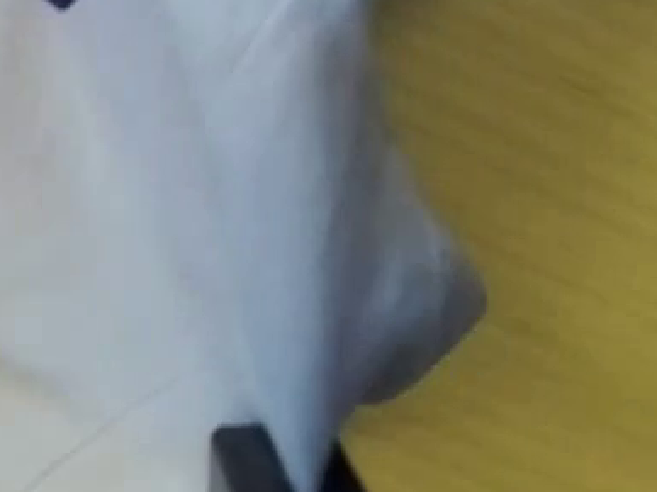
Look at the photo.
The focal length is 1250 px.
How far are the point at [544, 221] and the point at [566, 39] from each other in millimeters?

40 millimetres

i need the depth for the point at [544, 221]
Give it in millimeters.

300 millimetres

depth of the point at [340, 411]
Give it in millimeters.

152 millimetres

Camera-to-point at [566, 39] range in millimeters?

287 millimetres

